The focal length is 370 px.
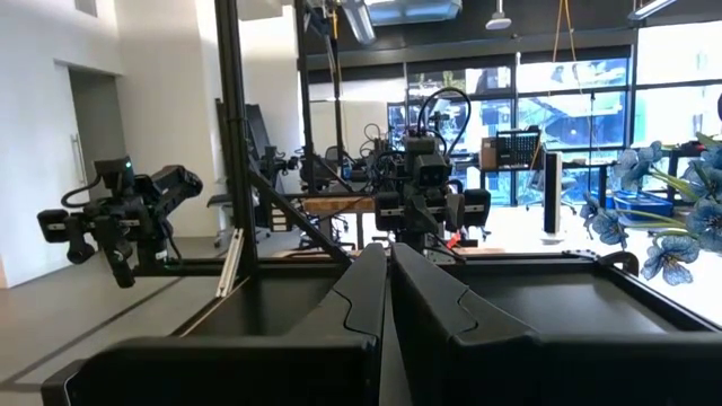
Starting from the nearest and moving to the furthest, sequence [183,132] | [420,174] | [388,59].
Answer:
[420,174] < [183,132] < [388,59]

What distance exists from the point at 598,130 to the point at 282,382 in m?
4.716

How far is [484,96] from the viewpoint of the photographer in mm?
3948

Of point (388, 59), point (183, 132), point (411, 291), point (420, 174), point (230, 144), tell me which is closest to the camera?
point (411, 291)

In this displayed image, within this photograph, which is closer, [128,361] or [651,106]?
[128,361]

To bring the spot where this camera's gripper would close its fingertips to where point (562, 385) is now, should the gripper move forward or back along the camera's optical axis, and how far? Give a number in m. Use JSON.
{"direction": "back", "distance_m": 0.074}

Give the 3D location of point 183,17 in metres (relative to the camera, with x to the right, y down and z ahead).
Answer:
(-1.551, -1.617, 3.208)

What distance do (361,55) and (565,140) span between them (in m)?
2.385

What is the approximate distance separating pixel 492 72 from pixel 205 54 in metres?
2.870

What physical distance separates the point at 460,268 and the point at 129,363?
756 mm

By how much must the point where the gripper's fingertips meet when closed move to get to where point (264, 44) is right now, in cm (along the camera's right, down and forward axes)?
(-88.3, -145.8, 325.9)

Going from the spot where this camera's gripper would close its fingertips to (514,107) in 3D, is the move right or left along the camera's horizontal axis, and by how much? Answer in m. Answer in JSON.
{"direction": "right", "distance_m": 1.669}

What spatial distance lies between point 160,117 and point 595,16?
445.3cm

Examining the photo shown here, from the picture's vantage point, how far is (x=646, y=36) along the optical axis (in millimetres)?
3757

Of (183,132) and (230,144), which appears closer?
(230,144)

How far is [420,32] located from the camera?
12.820 ft

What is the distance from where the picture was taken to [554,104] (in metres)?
3.925

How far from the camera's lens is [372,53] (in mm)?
3954

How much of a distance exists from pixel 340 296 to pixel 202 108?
3559 mm

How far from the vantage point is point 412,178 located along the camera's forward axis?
23.76 inches

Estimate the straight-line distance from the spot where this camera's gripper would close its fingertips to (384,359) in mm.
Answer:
374

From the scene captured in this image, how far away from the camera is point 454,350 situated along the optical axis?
0.058 m

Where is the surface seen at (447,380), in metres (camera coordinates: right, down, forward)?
(0.015, 0.030, 0.061)

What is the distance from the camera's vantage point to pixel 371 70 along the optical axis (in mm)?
3964

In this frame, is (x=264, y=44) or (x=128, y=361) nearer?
(x=128, y=361)

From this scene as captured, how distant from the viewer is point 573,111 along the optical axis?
12.840 ft

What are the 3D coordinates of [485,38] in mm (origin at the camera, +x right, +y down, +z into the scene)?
(1341, -1719, 3874)
